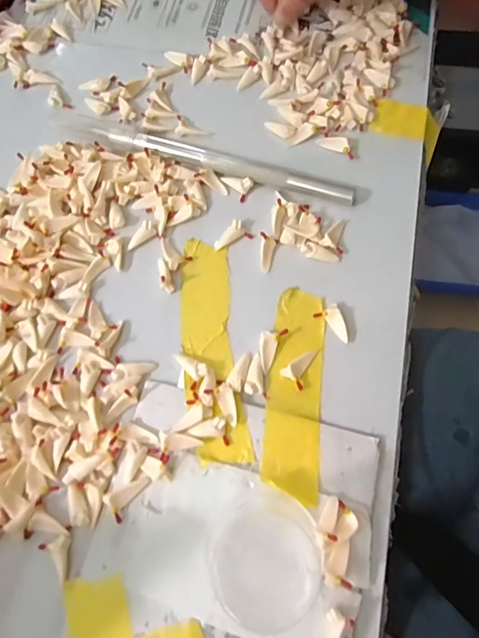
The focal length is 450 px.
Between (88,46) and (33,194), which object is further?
(88,46)

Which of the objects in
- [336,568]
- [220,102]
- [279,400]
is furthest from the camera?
[220,102]

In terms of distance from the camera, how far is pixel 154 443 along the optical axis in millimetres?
163

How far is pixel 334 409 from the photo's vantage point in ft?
0.549

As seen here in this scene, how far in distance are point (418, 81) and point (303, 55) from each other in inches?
2.32

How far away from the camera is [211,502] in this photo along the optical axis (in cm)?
15.2

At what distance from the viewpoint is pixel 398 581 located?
0.292m

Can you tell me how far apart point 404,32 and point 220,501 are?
0.239 m

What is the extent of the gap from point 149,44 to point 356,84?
11.2 cm

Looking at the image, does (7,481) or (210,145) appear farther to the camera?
(210,145)

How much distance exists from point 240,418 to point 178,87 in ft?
0.557

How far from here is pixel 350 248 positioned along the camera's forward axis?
0.192m

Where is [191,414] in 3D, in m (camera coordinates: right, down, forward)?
(-0.018, 0.035, 0.163)

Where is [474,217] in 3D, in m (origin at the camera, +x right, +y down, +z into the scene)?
(0.524, -0.226, 1.001)

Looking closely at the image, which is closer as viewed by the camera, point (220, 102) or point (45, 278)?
point (45, 278)

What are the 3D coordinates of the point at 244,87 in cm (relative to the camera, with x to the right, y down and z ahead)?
(0.2, -11.6, 22.5)

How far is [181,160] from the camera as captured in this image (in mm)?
206

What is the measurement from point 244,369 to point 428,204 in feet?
3.274

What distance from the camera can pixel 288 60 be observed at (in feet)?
0.733

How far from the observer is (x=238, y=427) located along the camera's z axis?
0.164 metres

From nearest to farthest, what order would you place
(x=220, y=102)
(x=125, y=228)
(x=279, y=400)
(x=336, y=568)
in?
(x=336, y=568) → (x=279, y=400) → (x=125, y=228) → (x=220, y=102)

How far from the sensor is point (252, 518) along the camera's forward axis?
0.490 ft

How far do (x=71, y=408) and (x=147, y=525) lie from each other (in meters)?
0.051
